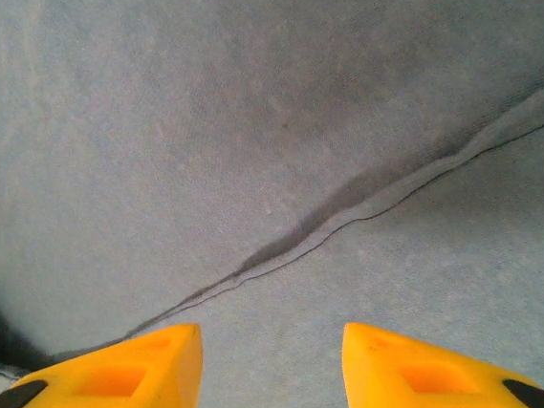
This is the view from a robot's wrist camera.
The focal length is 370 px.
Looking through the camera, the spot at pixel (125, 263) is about 7.6 inches away.
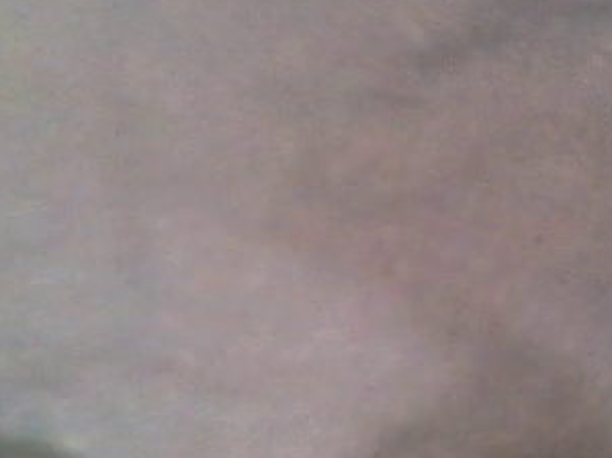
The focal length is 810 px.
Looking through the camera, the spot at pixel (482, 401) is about 5.2 inches away.
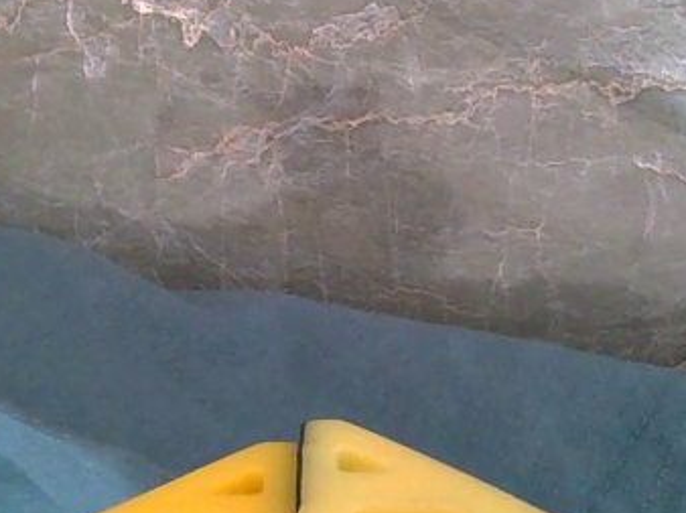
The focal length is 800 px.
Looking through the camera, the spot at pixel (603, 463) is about 8.1 inches away.
